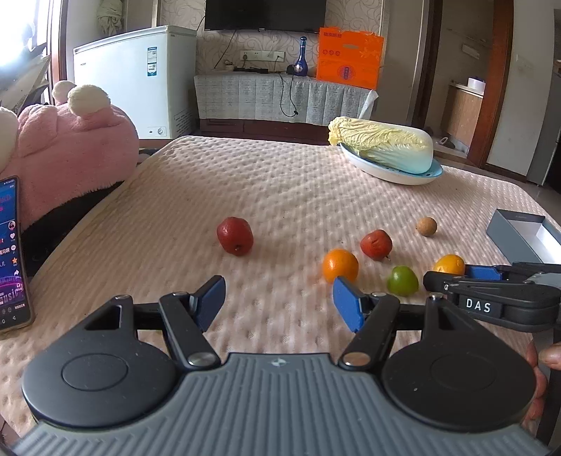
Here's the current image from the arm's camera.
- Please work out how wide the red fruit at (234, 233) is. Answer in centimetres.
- 3.1 centimetres
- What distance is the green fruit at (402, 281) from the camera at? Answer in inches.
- 8.1 inches
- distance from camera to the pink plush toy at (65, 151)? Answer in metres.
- 0.220 metres
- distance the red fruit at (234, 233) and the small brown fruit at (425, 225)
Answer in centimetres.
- 22.3 centimetres
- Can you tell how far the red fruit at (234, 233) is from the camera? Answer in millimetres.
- 232 millimetres
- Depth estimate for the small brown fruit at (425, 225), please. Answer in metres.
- 0.283 metres
